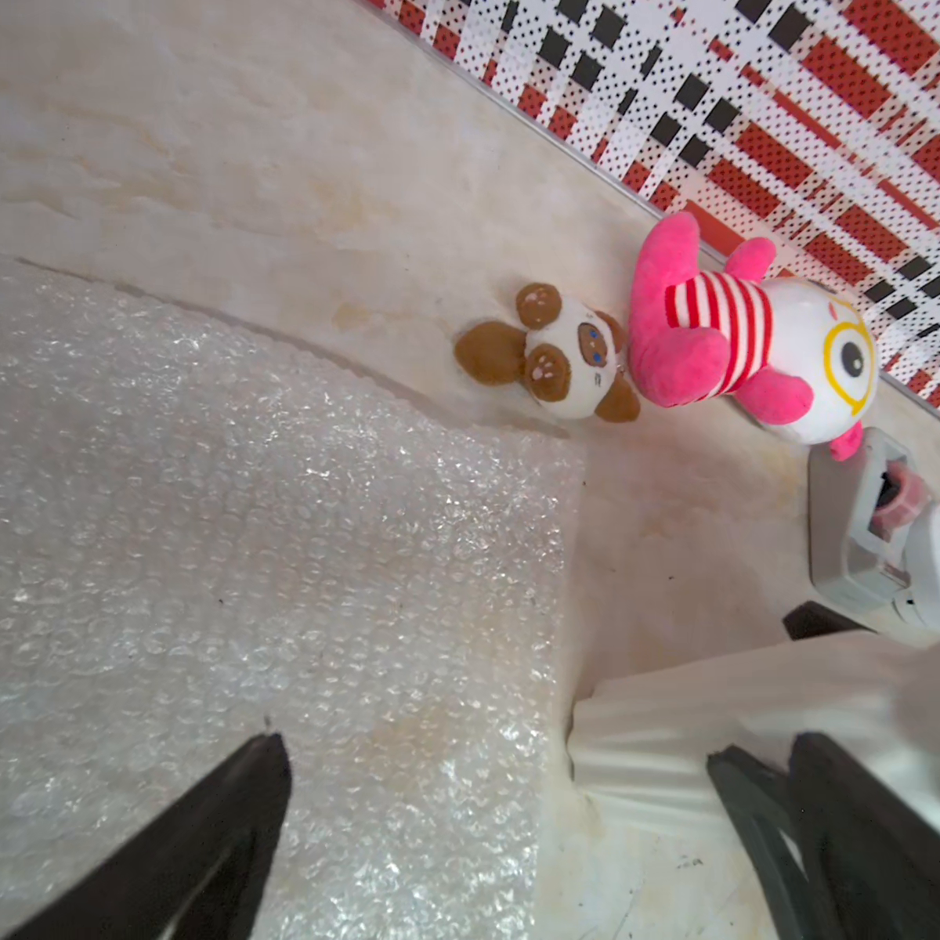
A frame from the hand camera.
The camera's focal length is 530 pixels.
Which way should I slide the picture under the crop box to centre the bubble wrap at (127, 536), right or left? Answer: right
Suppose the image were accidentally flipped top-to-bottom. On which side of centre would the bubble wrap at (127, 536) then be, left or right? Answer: left
